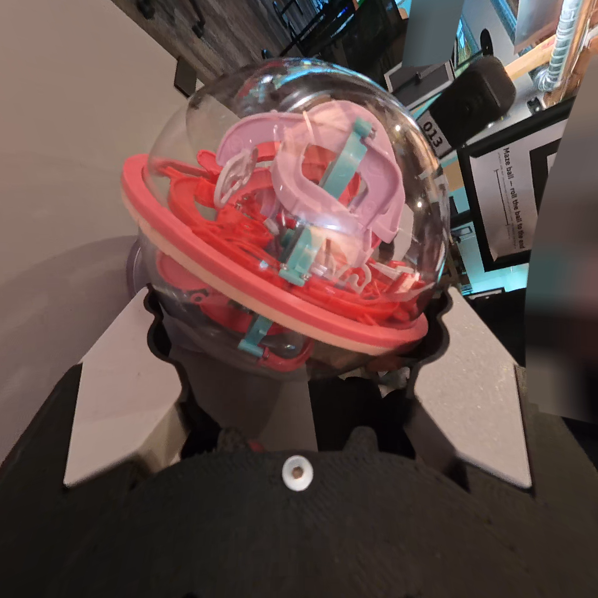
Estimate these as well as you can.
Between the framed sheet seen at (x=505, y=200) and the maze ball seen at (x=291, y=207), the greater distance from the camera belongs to the framed sheet.
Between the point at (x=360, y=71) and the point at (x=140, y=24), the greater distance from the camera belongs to the point at (x=360, y=71).
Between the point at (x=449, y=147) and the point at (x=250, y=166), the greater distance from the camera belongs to the point at (x=449, y=147).
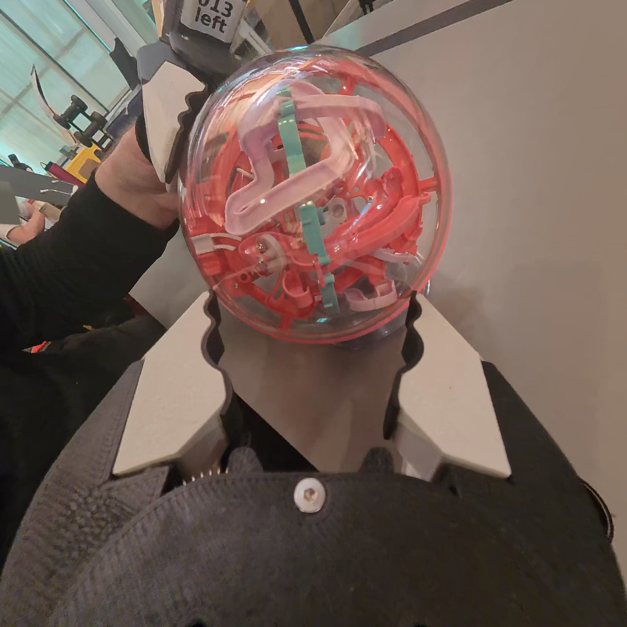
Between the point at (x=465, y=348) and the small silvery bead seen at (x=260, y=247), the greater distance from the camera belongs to the small silvery bead seen at (x=260, y=247).
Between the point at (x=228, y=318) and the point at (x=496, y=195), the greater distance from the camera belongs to the point at (x=228, y=318).
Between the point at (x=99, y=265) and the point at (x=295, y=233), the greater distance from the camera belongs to the point at (x=99, y=265).
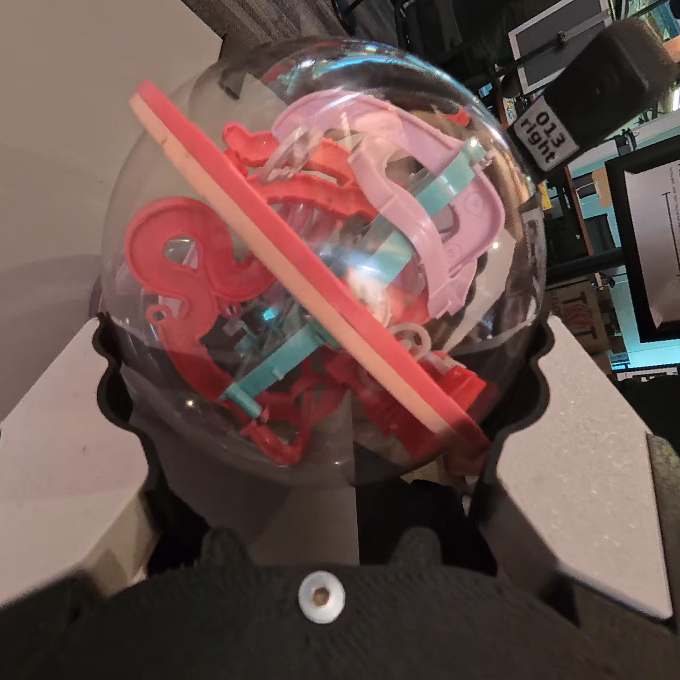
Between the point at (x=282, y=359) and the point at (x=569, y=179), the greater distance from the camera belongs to the point at (x=569, y=179).
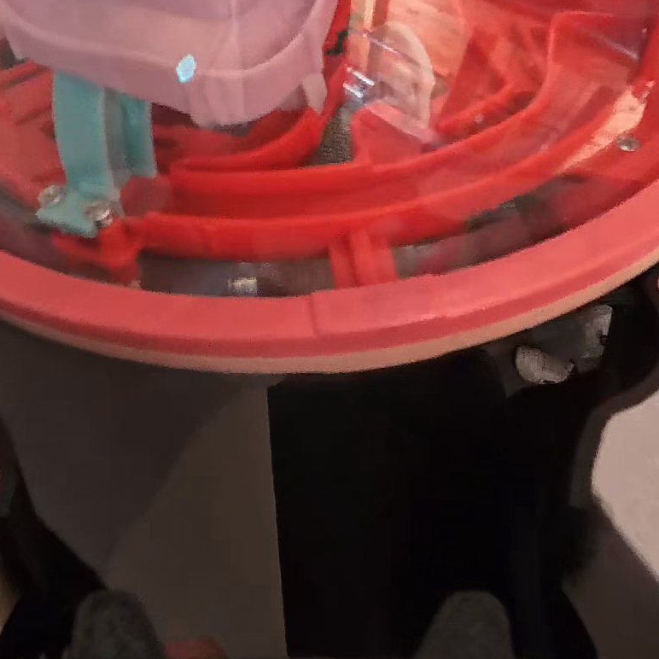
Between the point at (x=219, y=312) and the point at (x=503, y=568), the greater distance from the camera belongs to the point at (x=503, y=568).
